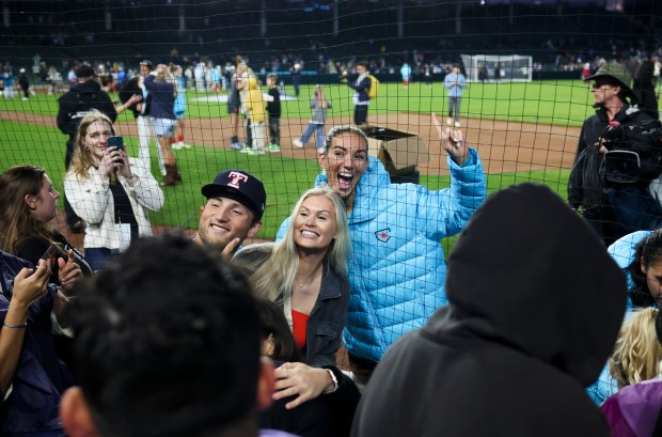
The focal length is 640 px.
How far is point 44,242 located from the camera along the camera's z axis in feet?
10.7

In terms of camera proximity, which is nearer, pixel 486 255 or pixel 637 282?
pixel 486 255

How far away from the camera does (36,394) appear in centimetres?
240

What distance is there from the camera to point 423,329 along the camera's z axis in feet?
4.34

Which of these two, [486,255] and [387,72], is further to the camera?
[387,72]

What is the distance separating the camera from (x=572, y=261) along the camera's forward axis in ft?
3.94

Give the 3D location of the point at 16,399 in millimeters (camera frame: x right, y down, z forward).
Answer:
(-1171, 672, 2383)

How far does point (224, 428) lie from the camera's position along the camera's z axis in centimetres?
94

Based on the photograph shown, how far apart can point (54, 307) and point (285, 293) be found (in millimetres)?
1025

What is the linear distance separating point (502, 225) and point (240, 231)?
2.13 metres

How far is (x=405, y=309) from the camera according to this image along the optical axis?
135 inches

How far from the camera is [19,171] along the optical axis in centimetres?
338

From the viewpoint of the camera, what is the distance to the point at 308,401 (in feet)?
6.79

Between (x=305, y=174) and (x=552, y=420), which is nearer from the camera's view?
(x=552, y=420)

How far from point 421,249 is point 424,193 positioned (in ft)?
1.06

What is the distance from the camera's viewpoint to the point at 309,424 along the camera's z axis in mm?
2055

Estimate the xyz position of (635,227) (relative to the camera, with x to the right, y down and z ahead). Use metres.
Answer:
(2.17, 0.06, 4.55)

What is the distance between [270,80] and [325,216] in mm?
10620

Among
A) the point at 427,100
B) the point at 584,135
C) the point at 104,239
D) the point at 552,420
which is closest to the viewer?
the point at 552,420

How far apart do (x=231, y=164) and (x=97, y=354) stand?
11221mm

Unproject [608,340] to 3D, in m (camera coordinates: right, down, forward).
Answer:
(0.53, 0.23, 1.23)

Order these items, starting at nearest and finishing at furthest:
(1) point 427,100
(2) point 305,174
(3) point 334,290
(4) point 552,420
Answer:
(4) point 552,420
(3) point 334,290
(2) point 305,174
(1) point 427,100

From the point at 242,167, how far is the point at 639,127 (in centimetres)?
762
